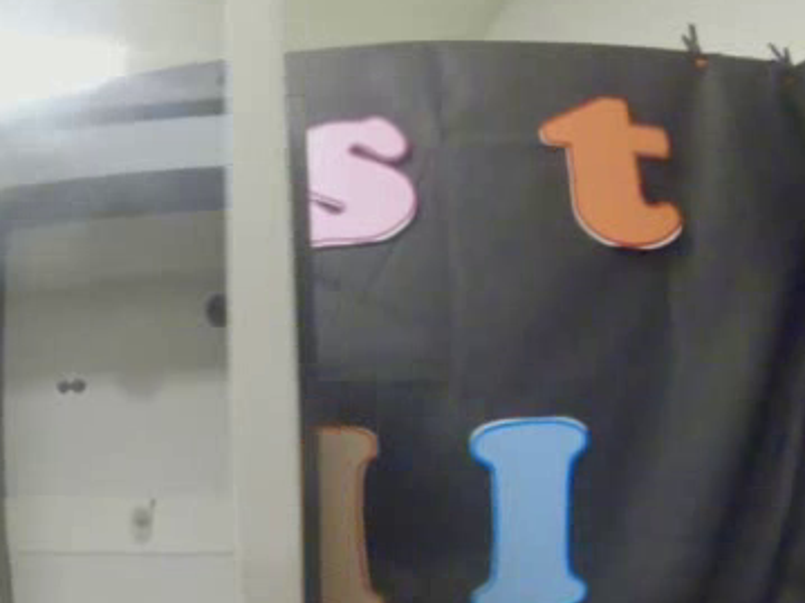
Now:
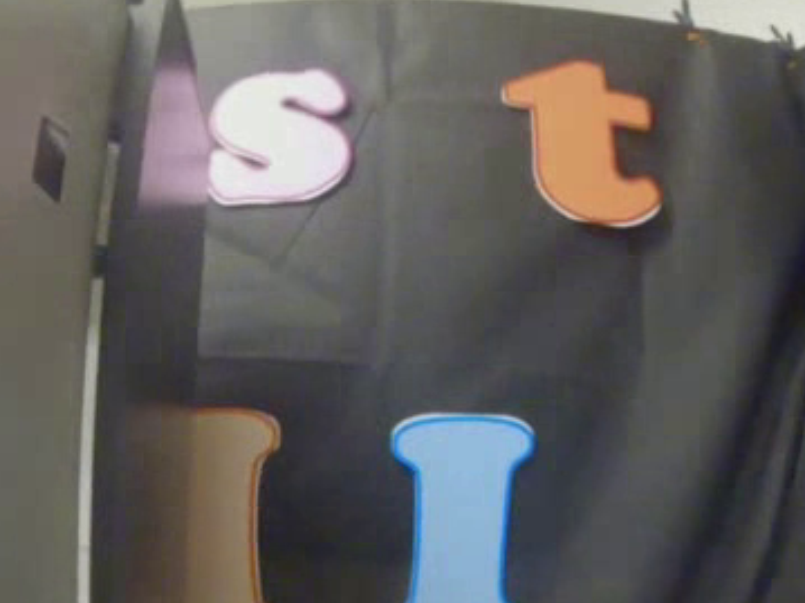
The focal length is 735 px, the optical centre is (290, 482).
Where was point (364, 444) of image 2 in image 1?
[448, 449]
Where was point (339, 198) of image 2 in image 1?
[410, 236]
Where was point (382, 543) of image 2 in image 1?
[467, 531]
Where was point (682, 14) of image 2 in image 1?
[691, 41]
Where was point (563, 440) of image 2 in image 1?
[612, 434]
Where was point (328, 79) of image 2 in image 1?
[388, 126]
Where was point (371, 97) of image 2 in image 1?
[427, 141]
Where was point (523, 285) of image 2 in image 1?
[570, 303]
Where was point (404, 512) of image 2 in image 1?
[484, 503]
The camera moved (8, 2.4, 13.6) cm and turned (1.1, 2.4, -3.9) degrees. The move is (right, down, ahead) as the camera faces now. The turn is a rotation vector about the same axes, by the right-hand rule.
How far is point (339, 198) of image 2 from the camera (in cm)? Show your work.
In image 1: (410, 236)
Lens distortion: too large to triangulate
Estimated depth ≈ 73.2 cm
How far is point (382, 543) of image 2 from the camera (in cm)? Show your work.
In image 1: (467, 531)
Lens distortion: too large to triangulate
Estimated depth ≈ 74.3 cm
